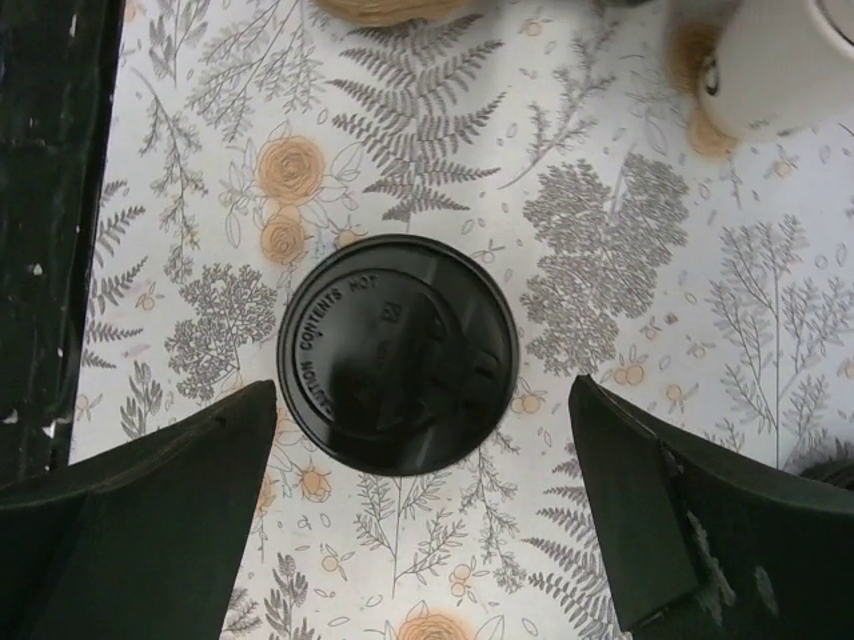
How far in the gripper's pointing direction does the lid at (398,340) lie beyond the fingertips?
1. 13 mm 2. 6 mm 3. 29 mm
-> 3
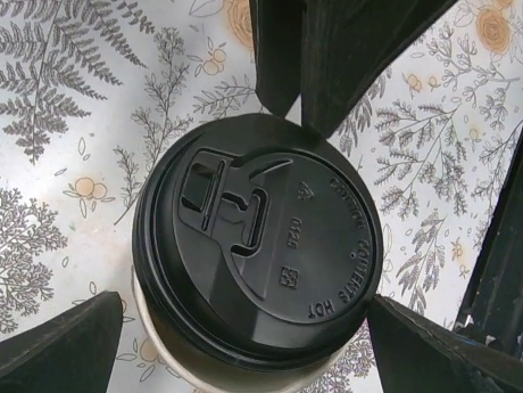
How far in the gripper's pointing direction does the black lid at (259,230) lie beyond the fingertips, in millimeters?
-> 9 mm
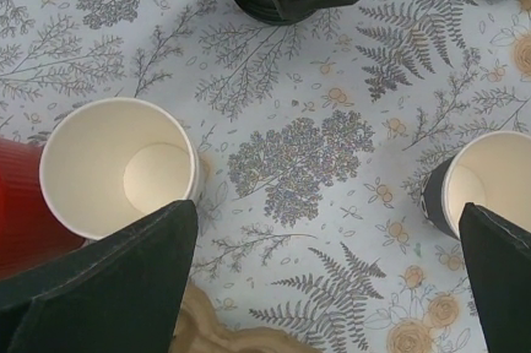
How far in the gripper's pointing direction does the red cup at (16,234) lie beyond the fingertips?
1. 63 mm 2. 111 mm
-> 1
